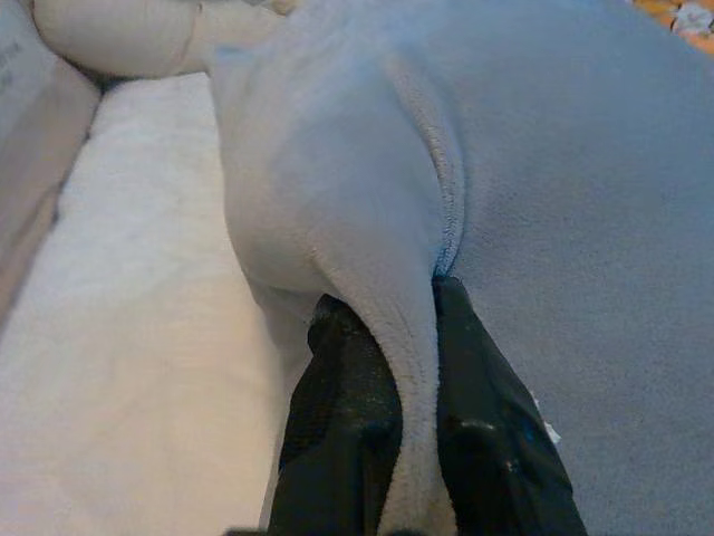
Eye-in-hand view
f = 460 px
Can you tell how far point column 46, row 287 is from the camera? about 40.6 cm
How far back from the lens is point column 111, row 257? about 43.6 cm
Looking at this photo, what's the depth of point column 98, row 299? about 38.7 cm
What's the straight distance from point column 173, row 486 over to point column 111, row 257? about 26.2 cm
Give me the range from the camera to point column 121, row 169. about 59.0 cm
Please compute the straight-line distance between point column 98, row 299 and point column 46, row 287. about 6.2 cm
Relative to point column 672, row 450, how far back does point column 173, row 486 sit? about 16.8 cm
